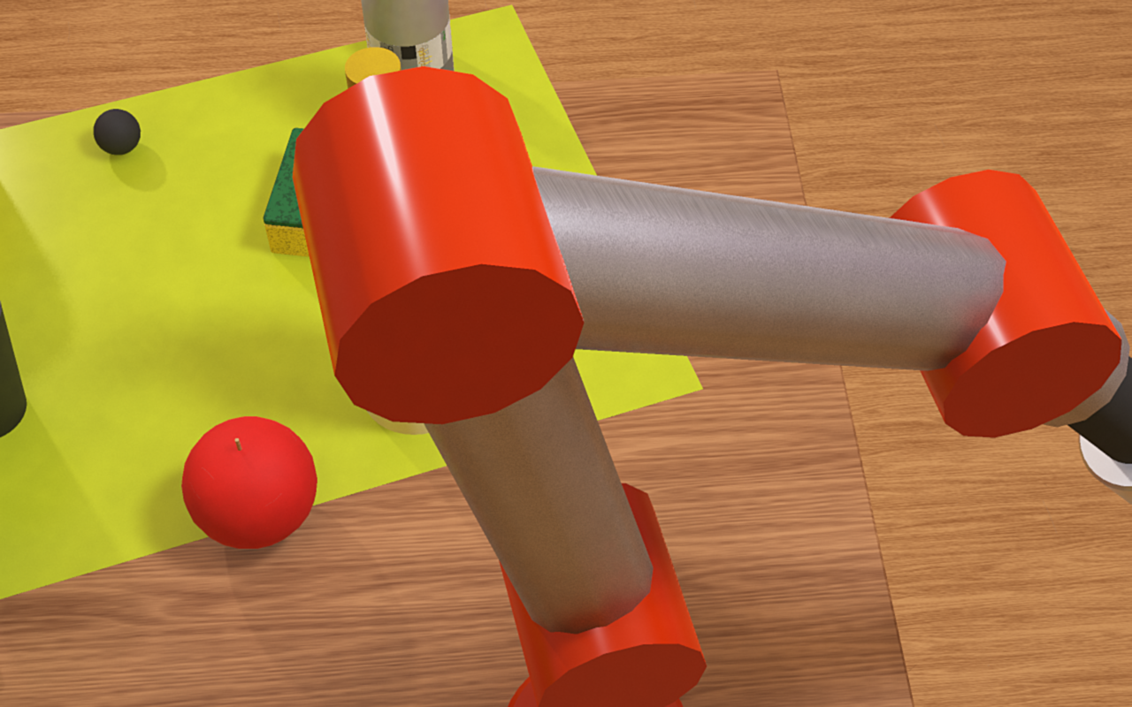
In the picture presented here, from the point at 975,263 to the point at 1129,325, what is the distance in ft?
5.608

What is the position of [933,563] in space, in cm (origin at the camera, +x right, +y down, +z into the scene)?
(46.6, 26.6, 206.4)

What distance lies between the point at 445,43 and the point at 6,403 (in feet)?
1.292

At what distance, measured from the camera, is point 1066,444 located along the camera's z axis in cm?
217.0

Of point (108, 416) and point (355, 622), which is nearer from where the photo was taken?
point (355, 622)

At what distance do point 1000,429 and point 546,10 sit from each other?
2.042 m

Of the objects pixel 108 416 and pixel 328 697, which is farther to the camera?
pixel 108 416

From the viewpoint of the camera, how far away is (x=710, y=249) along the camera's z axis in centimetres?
59.7

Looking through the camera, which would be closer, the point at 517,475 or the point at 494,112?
the point at 494,112

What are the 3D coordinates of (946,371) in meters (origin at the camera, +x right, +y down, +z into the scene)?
(0.166, 0.008, 0.709)

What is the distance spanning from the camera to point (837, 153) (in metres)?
2.487

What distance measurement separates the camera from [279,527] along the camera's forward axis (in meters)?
1.005

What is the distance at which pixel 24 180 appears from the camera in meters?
1.237

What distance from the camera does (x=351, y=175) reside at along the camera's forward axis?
0.534 m

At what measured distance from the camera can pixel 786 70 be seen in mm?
2596

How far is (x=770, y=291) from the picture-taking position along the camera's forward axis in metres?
0.616

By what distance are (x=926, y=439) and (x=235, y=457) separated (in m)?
1.365
